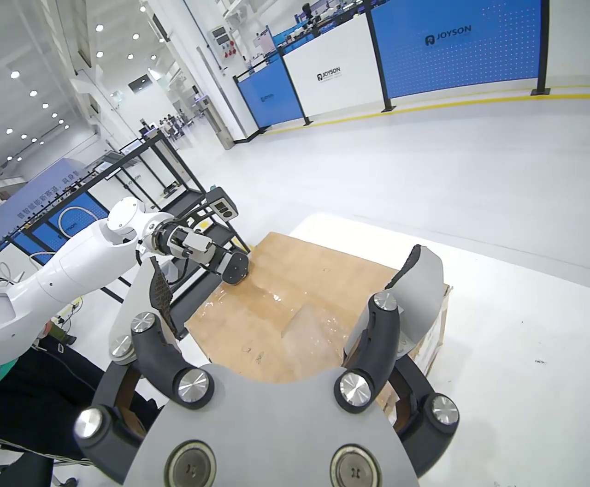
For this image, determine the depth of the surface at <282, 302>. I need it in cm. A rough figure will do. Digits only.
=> 32
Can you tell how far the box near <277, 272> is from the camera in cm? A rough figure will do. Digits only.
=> 37
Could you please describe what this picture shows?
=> A grey and black robotic gripper is held over a brown cardboard surface in a bright industrial hall, with a white robot arm to the left and blue and white partition panels in the background.
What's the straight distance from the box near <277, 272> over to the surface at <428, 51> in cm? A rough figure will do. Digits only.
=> 292
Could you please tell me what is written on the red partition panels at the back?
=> The partition panels are blue and white, not red, and they read "JOYSON".
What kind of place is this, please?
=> A bright industrial hall
